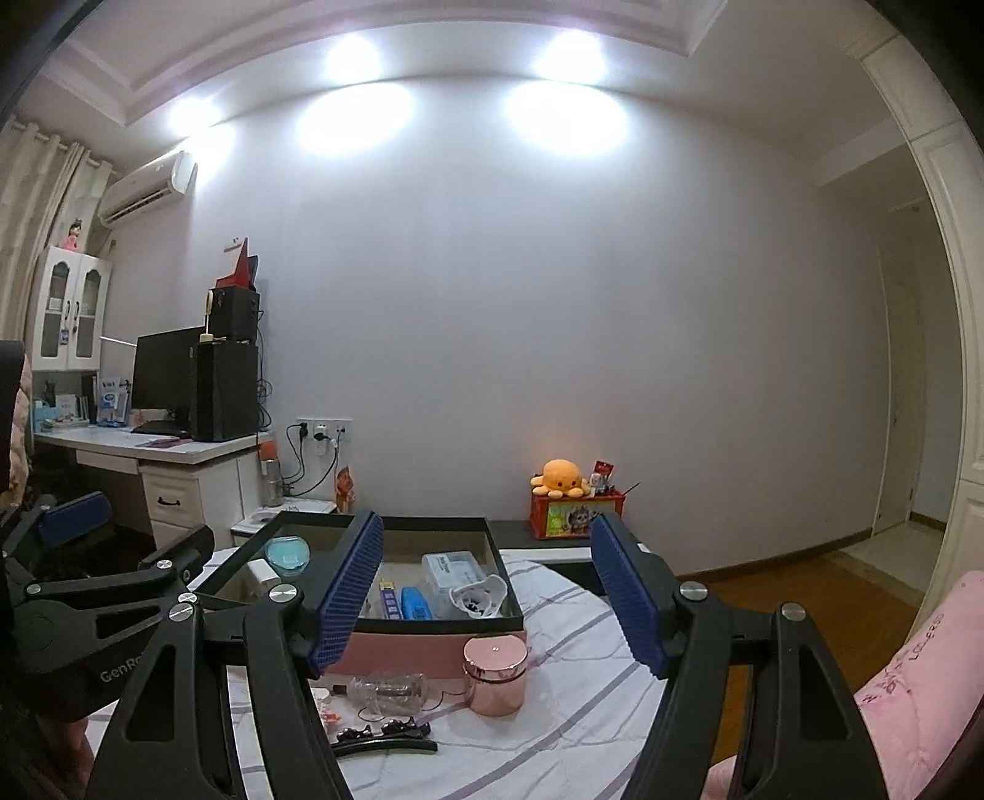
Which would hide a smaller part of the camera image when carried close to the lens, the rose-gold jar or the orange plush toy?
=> the rose-gold jar
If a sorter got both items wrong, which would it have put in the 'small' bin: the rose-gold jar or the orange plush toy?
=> the orange plush toy
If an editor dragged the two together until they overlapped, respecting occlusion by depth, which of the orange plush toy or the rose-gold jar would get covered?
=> the orange plush toy
